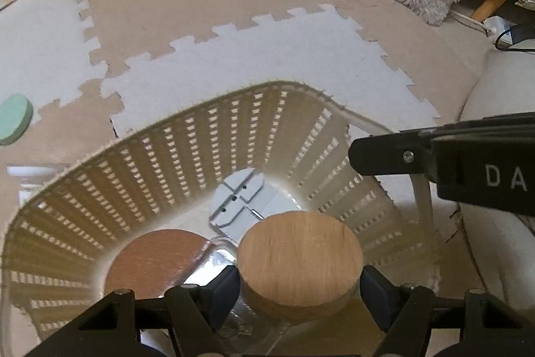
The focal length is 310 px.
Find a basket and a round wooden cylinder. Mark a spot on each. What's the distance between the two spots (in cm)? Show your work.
Basket: pixel (157, 178), depth ≈ 15.5 cm
Round wooden cylinder: pixel (299, 261), depth ≈ 13.7 cm
Difference in the image plane ≈ 8.8 cm
Depth difference = 15.5 − 13.7 = 1.8 cm
Straight-line distance = √(difference in the image plane² + depth difference²) = √(8.8² + 1.8²) = 9.0 cm
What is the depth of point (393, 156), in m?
0.129
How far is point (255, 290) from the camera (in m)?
0.129
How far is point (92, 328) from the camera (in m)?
0.068
